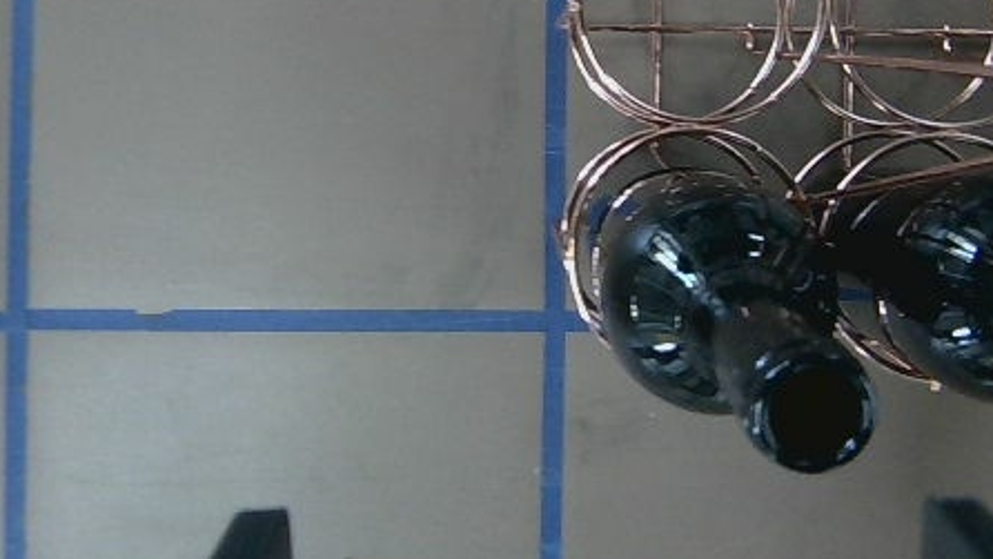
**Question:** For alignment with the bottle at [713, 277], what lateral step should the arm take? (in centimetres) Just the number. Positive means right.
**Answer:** 4.1

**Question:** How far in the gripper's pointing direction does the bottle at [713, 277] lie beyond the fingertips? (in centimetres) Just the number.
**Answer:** 13.4

